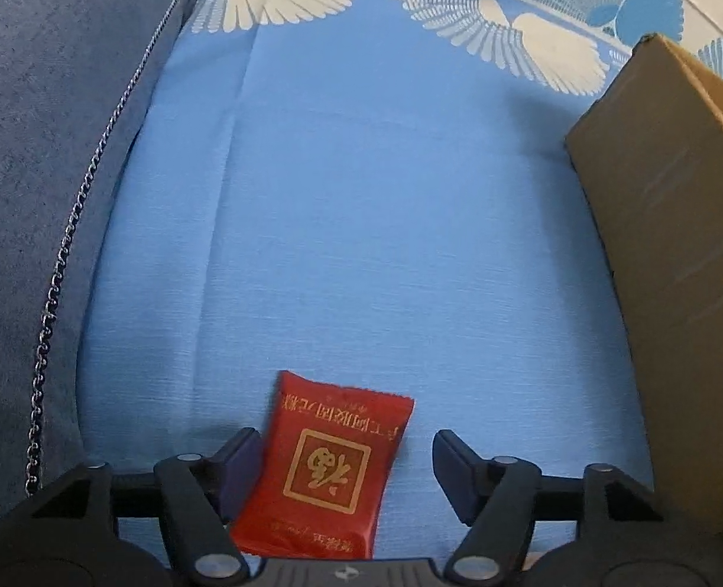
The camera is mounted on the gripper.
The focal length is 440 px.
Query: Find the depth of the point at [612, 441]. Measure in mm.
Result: Approximately 205 millimetres.
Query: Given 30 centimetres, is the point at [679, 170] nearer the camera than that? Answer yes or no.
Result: Yes.
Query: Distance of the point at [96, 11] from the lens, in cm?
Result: Approximately 14.2 centimetres.
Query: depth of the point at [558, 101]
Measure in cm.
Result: Approximately 35.4 centimetres.
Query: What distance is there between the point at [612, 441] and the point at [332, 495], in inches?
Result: Approximately 6.3 inches.
